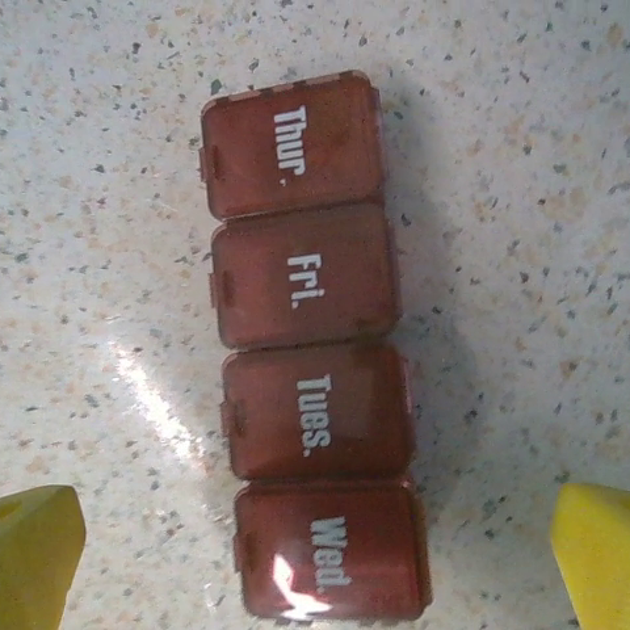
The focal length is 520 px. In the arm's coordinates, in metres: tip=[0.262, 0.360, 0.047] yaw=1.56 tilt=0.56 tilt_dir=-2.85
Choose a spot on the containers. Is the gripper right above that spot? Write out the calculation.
Containers: at (309, 344)
Where the gripper would land: (328, 490)
Error right in the image: about -0.004 m
Error up in the image: about 0.031 m
Image right, in the arm's axes = (cos(yaw), sin(yaw)) = (cos(1.56), sin(1.56)) = (0.011, 1.000)
Image up, in the arm's axes = (-sin(yaw), cos(yaw)) = (-1.000, 0.011)
Move = error right * image right + error up * image up = -0.004 * (0.011, 1.000) + 0.031 * (-1.000, 0.011) = (-0.031, -0.004) m
Target = tip + move = (0.262, 0.360) + (-0.031, -0.004) = (0.231, 0.356) m
Length of the move = sqrt((-0.031)^2 + (-0.004)^2) = 0.031 m
Lined up (within 0.02 m)? 0.031 >= 0.02, so no
